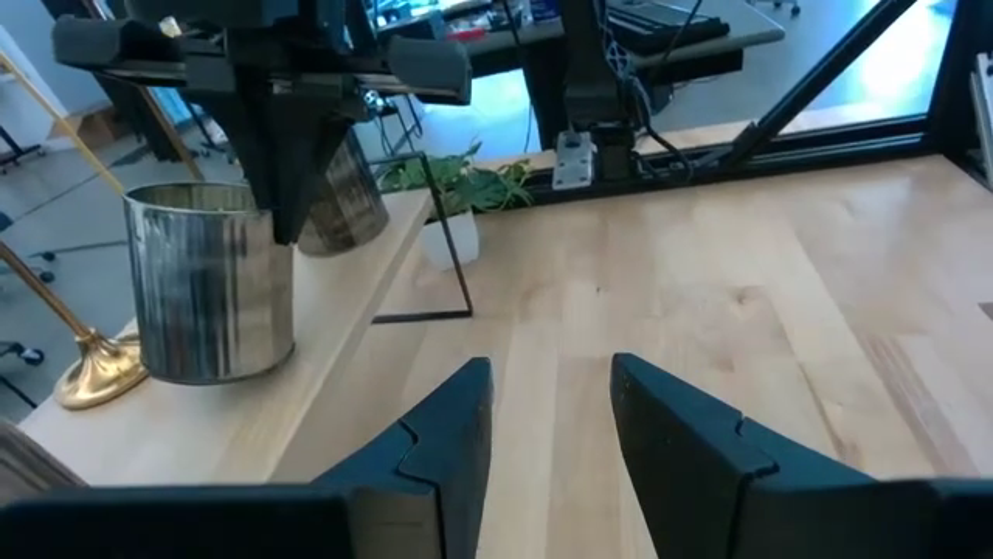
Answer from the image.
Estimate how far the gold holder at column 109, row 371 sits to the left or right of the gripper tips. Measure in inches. left 9.7
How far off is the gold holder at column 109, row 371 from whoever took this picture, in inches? 11.8
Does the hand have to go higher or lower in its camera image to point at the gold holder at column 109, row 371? down
